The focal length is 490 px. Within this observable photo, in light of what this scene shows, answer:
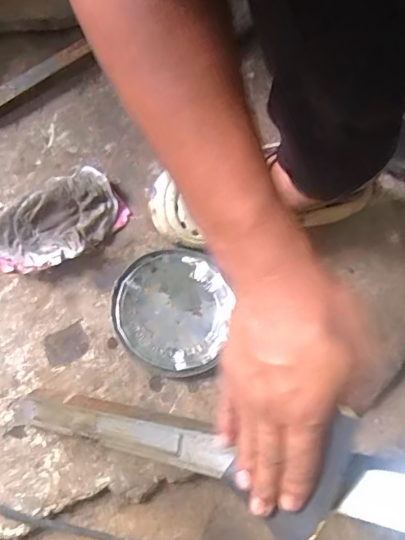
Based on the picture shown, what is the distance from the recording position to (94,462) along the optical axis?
1.735ft

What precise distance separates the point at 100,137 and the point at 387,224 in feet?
1.30

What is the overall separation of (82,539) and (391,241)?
52.7 cm

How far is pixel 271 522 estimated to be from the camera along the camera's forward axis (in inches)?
13.17

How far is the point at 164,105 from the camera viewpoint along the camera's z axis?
26.3 cm

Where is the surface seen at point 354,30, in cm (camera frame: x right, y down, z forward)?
(7.4, -12.4, 27.7)

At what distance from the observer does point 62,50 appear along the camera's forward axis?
0.67m

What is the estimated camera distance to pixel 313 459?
1.000ft

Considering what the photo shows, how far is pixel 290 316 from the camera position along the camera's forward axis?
0.946 feet

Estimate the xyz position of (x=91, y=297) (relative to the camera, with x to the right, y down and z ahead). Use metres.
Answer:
(-0.141, 0.035, 0.587)

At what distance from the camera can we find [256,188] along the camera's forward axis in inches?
10.92

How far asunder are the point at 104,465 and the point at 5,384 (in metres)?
0.15

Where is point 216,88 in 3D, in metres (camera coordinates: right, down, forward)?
(0.004, -0.093, 0.261)

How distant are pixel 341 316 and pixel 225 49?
157 mm

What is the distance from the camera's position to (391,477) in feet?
1.01

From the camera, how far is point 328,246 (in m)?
0.67

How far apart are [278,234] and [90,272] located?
368 mm
